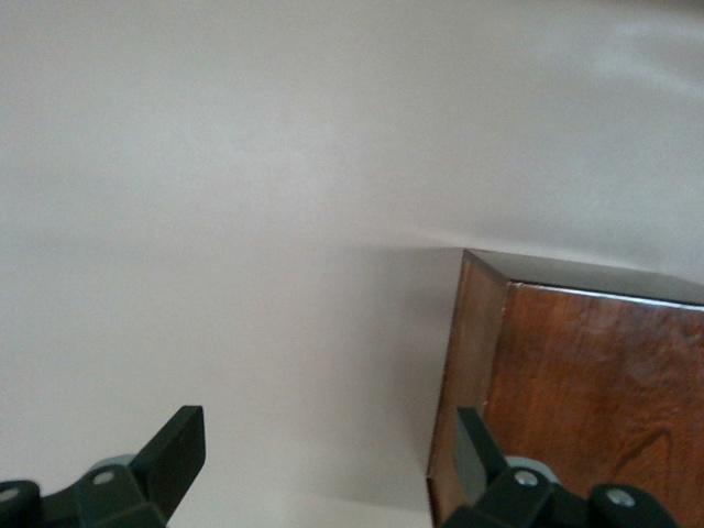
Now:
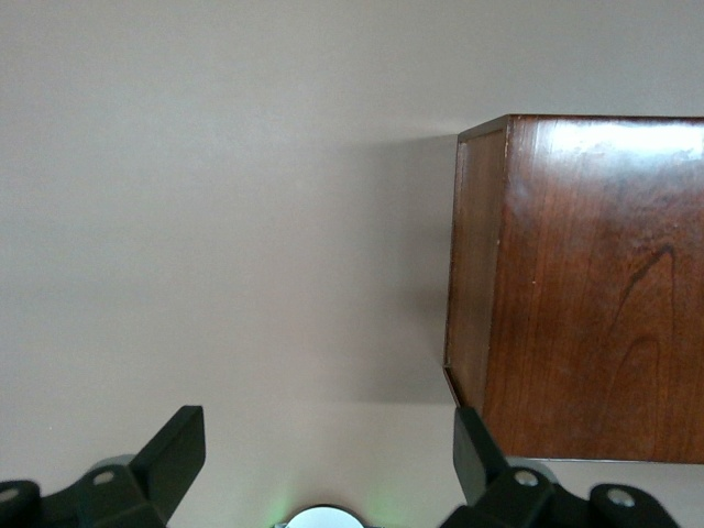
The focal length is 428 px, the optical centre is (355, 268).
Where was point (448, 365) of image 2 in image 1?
[430, 476]
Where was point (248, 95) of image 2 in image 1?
[254, 184]
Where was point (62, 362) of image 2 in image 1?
[37, 421]
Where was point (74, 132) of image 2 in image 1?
[78, 200]
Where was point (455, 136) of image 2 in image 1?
[458, 250]
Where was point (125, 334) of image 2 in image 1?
[105, 401]
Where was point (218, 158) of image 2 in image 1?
[217, 242]
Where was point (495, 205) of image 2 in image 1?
[487, 360]
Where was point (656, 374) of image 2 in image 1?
out of view
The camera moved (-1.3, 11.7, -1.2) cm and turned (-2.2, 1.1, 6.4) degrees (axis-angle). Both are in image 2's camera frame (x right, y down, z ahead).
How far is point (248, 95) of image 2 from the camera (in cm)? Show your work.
In image 1: (254, 184)
Lens distortion: small
Corrected for the turn = (254, 184) rotated by (2.2, -1.1, -6.4) degrees = (235, 179)
Shift in y = 179 − 95 = 84 px
Pixels from centre = 179 − 268 = -89 px
Depth = (focal length × move down − pixels from centre × move ahead) ÷ shift = (428 × 11.7 − (-89) × (-1.2)) ÷ 84 = (5007.6 − 106.8) ÷ 84 = 4900.8 ÷ 84 = 58.3 cm
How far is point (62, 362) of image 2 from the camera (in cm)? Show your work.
In image 1: (37, 421)
Lens distortion: small
Corrected for the turn = (37, 421) rotated by (2.2, -1.1, -6.4) degrees = (47, 439)
Shift in y = 439 − 362 = 77 px
Pixels from centre = 439 − 268 = 171 px
Depth = (focal length × move down − pixels from centre × move ahead) ÷ shift = (428 × 11.7 − 171 × (-1.2)) ÷ 77 = (5007.6 − (-205.2)) ÷ 77 = 5212.8 ÷ 77 = 67.7 cm
